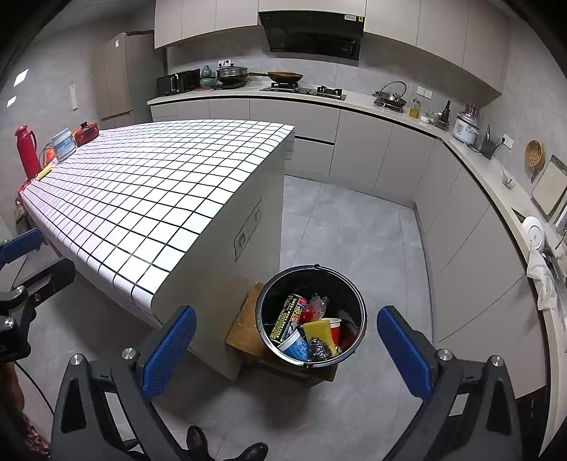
[INFO] depth at the printed can at pixel (288, 316): 512 millimeters
[INFO] the surface at (209, 364) depth (from camera): 533 millimeters
[INFO] the metal scourer at pixel (319, 349) camera depth: 454 millimeters
[INFO] distance camera to the black bucket at pixel (264, 301): 462 millimeters
[INFO] spatial distance the red paper cup at pixel (335, 330) to the black bucket at pixel (264, 301): 204 millimeters
[INFO] the surface at (157, 347) depth: 69 millimeters
[INFO] measured depth of the blue tub at pixel (292, 348): 476 millimeters
